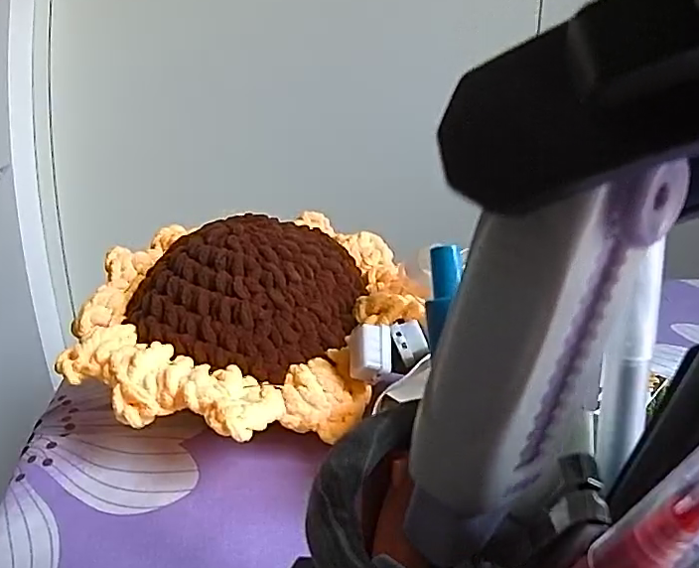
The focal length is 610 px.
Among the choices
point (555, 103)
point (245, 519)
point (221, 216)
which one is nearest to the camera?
point (555, 103)

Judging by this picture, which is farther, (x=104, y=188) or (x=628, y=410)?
(x=104, y=188)

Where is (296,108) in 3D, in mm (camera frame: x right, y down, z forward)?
(-61, -180, 611)

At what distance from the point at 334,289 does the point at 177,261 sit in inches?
3.26

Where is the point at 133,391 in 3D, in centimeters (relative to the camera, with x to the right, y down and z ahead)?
(-9.5, 4.1, 25.0)

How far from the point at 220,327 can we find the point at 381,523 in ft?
0.64

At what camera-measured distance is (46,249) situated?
0.61 m

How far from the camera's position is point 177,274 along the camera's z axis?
299 mm

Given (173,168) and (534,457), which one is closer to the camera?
(534,457)

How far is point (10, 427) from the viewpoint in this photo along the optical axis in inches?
24.05

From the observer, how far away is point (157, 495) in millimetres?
249

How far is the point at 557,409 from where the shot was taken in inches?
2.96

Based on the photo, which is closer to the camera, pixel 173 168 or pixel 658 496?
pixel 658 496

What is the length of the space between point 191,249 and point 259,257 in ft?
0.13

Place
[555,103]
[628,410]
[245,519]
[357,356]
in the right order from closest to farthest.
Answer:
[555,103] < [628,410] < [245,519] < [357,356]

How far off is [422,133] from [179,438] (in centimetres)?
44.6

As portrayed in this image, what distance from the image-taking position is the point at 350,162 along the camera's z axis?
0.64 metres

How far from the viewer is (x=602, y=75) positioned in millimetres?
53

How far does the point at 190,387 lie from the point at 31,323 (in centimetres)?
42.8

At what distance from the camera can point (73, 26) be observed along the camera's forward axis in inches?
21.62

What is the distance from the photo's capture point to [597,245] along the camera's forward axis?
67mm

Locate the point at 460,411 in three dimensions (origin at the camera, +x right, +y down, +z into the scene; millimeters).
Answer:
(14, 16, 77)

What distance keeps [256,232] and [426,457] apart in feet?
0.80
